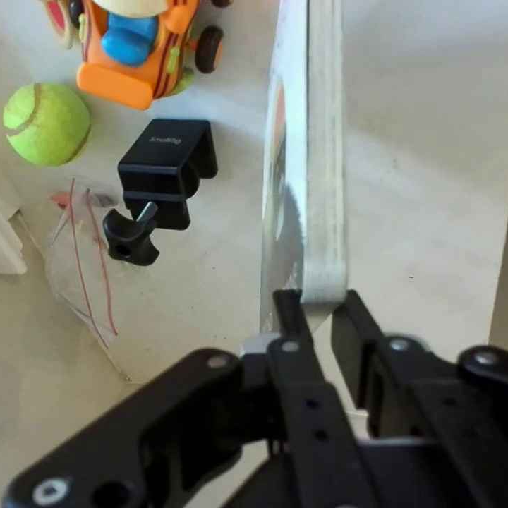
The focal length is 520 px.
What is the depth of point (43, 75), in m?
0.42
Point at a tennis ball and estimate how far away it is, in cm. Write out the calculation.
Position in the image: (46, 123)
Edge pixels: (3, 124), (91, 124)
Apparent size = 91 - 3 = 88 px
Actual size: about 6.5 cm
Depth = focal length * actual size / apparent size = 520 * 6.5 / 88 = 38.4 cm
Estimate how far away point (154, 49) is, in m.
0.32
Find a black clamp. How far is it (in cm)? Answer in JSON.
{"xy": [166, 166], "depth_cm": 36.1}
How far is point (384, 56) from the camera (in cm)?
32.5
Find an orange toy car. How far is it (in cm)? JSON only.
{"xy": [137, 53], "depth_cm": 31.2}
